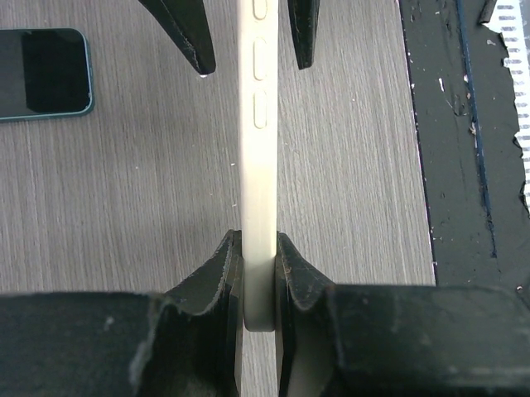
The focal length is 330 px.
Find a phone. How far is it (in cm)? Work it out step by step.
Location: (45, 62)
Edge pixels: (44, 29), (47, 118)
Apparent size = √((47 - 44)² + (118 - 29)²) = 89 px
Actual size ≈ 7.1 cm
Distance = focal length × actual size / apparent size = 330 × 7.1 / 89 = 26.3 cm
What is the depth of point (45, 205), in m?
0.253
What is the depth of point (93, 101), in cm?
26.1
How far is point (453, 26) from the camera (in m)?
0.312
